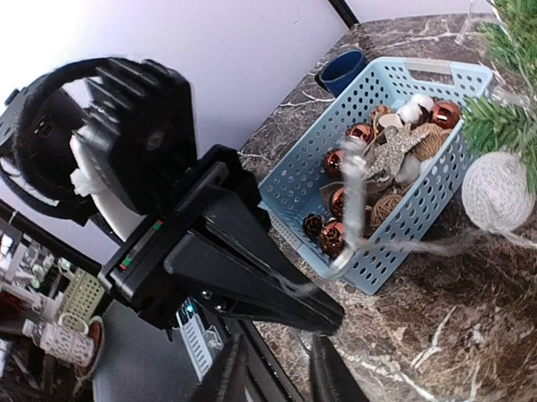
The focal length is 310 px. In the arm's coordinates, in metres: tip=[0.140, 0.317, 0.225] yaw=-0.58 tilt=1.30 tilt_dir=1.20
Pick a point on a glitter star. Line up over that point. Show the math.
Glitter star: pixel (385, 158)
Where the gripper would land: (422, 389)
Gap right in the image ≈ 0.036 m (measured in the arm's xy plane; from this camera angle, the point appears left of the landing spot)
Gap up in the image ≈ 0.237 m
Image right, in the arm's axes = (cos(yaw), sin(yaw)) = (cos(-0.58), sin(-0.58)) = (0.836, -0.548)
Image up, in the arm's axes = (-sin(yaw), cos(yaw)) = (0.548, 0.836)
Move = gap right × image right + gap up × image up = 0.036 × (0.836, -0.548) + 0.237 × (0.548, 0.836) = (0.160, 0.178) m
Target = tip + move = (0.140, 0.317) + (0.160, 0.178) = (0.300, 0.495) m
Distance to move = √(0.160² + 0.178²) = 0.239 m
Lined up to begin with (within 0.02 m)? 0.239 ≥ 0.02, so no
